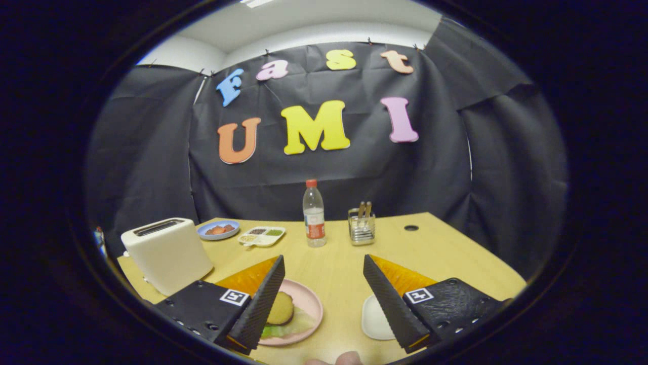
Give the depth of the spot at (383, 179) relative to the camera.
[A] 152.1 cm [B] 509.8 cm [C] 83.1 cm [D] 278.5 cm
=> C
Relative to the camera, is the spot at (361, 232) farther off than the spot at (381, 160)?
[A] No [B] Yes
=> A
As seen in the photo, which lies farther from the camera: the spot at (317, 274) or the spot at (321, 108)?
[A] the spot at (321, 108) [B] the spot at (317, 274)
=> A
